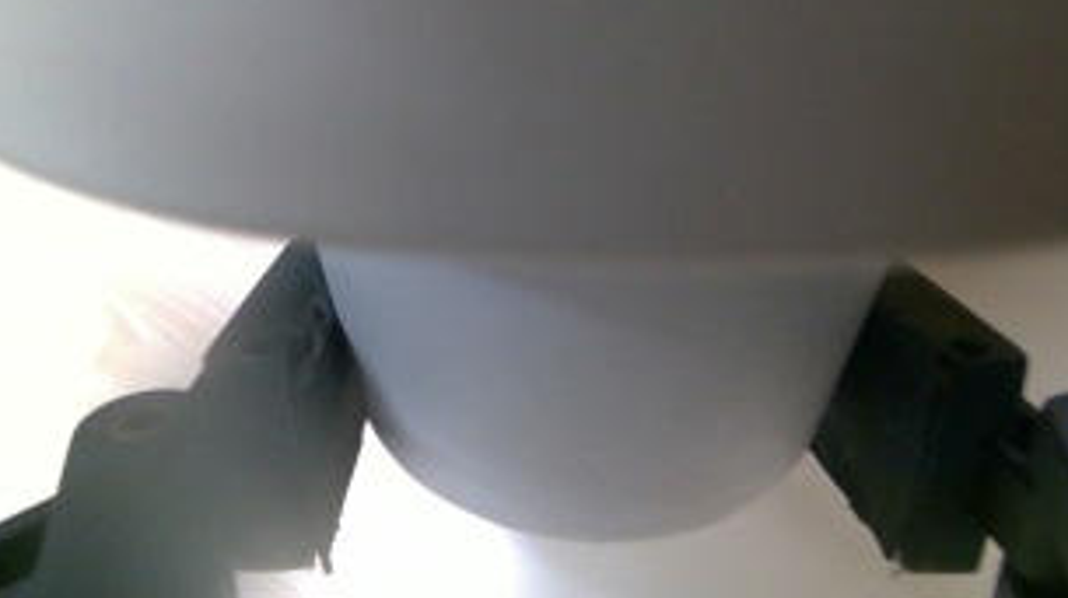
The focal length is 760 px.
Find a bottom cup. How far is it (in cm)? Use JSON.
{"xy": [604, 382], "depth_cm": 6.2}
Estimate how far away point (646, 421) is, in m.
0.065
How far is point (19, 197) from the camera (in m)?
0.410
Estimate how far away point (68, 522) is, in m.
0.054
